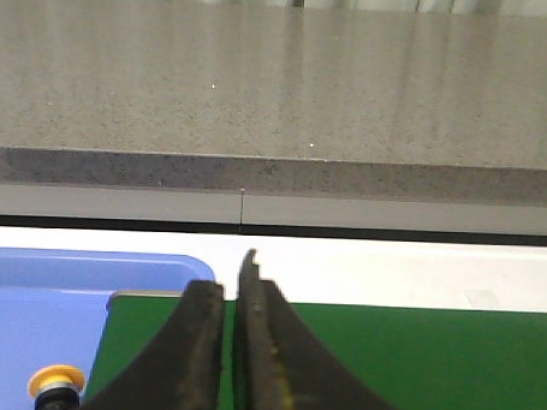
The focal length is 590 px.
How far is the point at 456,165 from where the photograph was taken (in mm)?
590

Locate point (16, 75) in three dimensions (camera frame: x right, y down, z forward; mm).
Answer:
(-329, -166, 732)

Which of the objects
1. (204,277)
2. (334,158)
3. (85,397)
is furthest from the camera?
(334,158)

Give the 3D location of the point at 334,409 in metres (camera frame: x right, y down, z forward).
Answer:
(0.007, 0.024, 0.073)

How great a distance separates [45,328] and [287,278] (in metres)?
0.224

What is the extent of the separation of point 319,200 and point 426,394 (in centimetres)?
26.6

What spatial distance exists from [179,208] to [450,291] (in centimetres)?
28.0

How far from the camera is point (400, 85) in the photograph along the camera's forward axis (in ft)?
2.555

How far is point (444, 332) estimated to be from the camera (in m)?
0.428

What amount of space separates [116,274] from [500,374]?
1.052 ft

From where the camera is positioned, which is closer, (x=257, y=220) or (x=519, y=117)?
(x=257, y=220)

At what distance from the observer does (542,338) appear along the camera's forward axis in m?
0.431

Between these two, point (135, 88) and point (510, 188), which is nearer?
point (510, 188)

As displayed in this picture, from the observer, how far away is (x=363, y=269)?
1.950ft

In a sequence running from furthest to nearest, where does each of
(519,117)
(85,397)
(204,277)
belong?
1. (519,117)
2. (204,277)
3. (85,397)

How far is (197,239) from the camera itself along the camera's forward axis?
0.620 meters

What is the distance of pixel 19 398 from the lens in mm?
430

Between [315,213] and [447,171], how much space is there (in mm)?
137

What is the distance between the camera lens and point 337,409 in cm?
7.3

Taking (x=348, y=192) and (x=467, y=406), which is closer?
(x=467, y=406)

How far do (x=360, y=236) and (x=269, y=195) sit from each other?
110mm

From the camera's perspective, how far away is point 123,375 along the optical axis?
0.080m

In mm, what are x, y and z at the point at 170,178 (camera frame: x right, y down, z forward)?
(-105, -27, 591)
